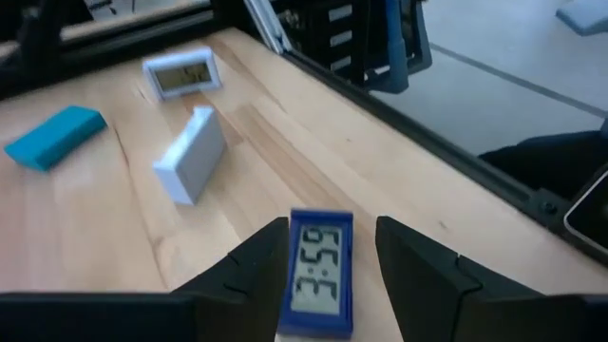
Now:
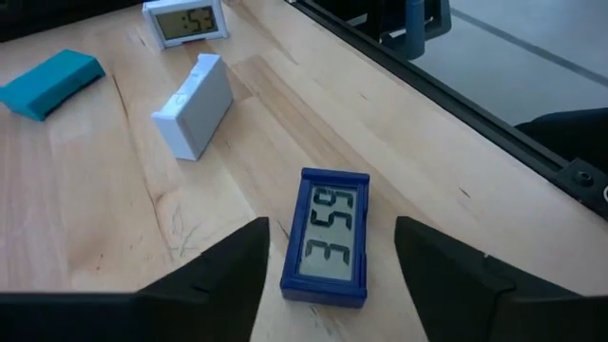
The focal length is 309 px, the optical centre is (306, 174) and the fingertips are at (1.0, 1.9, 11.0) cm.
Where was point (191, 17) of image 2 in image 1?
[187, 71]
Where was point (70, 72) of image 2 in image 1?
[75, 127]
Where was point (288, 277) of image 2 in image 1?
[282, 314]
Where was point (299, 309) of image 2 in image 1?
out of view
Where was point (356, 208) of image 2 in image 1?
[342, 245]
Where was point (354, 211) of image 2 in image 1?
[340, 247]
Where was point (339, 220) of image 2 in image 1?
[326, 257]
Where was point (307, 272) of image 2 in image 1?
[298, 307]
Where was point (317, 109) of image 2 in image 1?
[305, 152]
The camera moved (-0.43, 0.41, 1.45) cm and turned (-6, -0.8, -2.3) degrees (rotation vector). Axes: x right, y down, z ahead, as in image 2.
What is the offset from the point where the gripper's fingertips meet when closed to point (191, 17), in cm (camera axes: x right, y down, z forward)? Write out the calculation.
In image 1: (187, 71)
Lens distortion: small, but the parallax is too slight for a reliable depth
Estimated depth ~ 25.6 cm
Right of the camera ~ -9.7 cm
Down from the camera ~ -13.1 cm
From the fingertips = (right, down, depth) - fingertips = (-9.7, -13.1, 25.6) - (1.0, 1.9, 11.0) = (-10.7, -15.0, 14.6) cm
Would the fingertips close on that exact spot? no
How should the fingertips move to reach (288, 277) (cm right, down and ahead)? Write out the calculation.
In image 1: (282, 314)
Lens distortion: small
Without the rotation = (282, 314) rotated by (6, 0.8, 2.3) degrees = (282, 276)
Disparity in x = 282 - 288 = -6 px, too small to triangulate
Estimated depth ~ 12.4 cm
Right of the camera = (x - centre x) * depth / focal length = (288 - 306) * 12.4 / 309 = -0.7 cm
Down from the camera = (y - centre y) * depth / focal length = (277 - 174) * 12.4 / 309 = 4.1 cm
From the fingertips = (right, down, depth) - fingertips = (-0.7, 4.1, 12.4) - (1.0, 1.9, 11.0) = (-1.7, 2.2, 1.4) cm
Would the fingertips close on that exact spot? no
